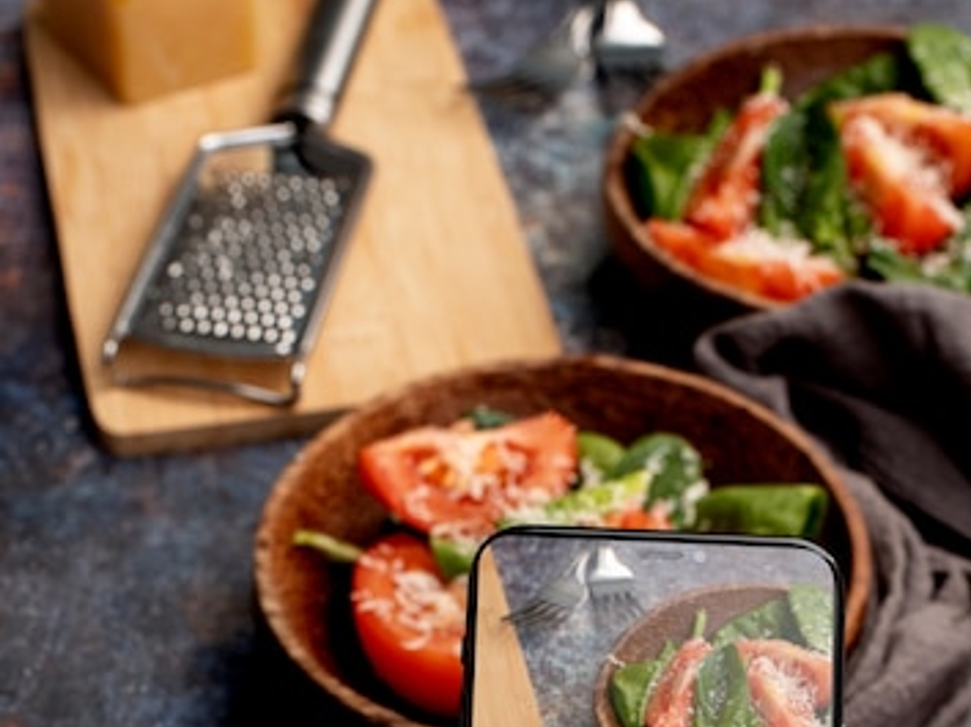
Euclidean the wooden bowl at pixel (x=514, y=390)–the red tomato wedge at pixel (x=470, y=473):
4.7 cm
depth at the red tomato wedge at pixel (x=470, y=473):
91.4 cm
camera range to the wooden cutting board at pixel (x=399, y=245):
105.8 cm
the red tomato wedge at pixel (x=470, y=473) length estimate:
5.9 cm
